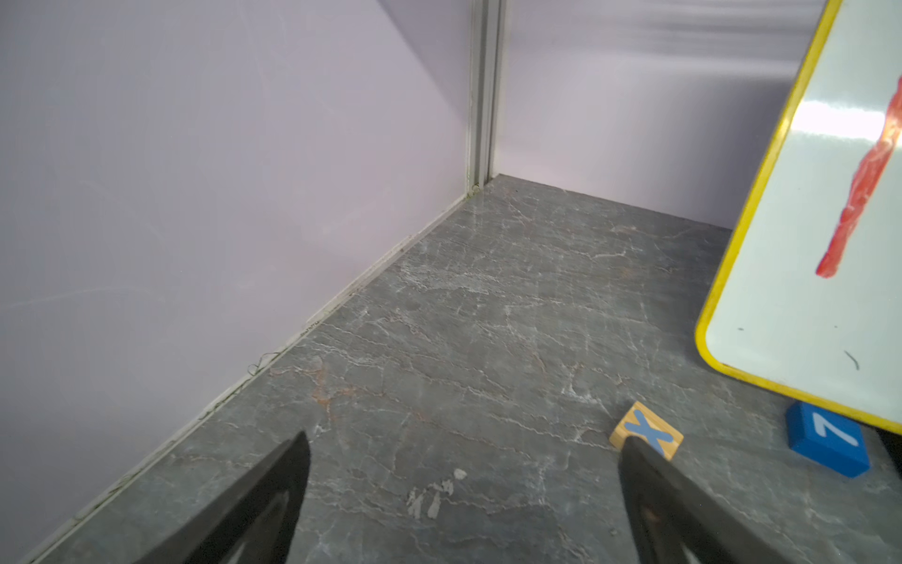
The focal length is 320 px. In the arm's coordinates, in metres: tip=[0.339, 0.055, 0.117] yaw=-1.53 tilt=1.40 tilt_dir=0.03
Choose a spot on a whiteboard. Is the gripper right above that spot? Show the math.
Whiteboard: pixel (800, 318)
Going straight down, the gripper lands: below the image
Gap right in the image ≈ 0.220 m
Gap up in the image ≈ 0.098 m
Image right, in the arm's axes = (cos(yaw), sin(yaw)) = (cos(-1.53), sin(-1.53)) = (0.041, -0.999)
Image up, in the arm's axes = (-sin(yaw), cos(yaw)) = (0.999, 0.041)
Move = gap right × image right + gap up × image up = 0.220 × (0.041, -0.999) + 0.098 × (0.999, 0.041) = (0.107, -0.216) m
Goal = tip + move = (0.339, 0.055) + (0.107, -0.216) = (0.446, -0.161) m
Length of the move = √(0.107² + (-0.216)²) = 0.241 m
Lined up (within 0.02 m)? 0.241 ≥ 0.02, so no
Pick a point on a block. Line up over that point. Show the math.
Block: pixel (640, 424)
Going straight down, the gripper lands: below the image
Gap right in the image ≈ 0.120 m
Gap up in the image ≈ 0.061 m
Image right, in the arm's axes = (cos(yaw), sin(yaw)) = (cos(-1.53), sin(-1.53)) = (0.041, -0.999)
Image up, in the arm's axes = (-sin(yaw), cos(yaw)) = (0.999, 0.041)
Move = gap right × image right + gap up × image up = 0.120 × (0.041, -0.999) + 0.061 × (0.999, 0.041) = (0.066, -0.117) m
Goal = tip + move = (0.339, 0.055) + (0.066, -0.117) = (0.405, -0.062) m
Length of the move = √(0.066² + (-0.117)²) = 0.134 m
Lined up to begin with (within 0.02 m)? 0.134 ≥ 0.02, so no
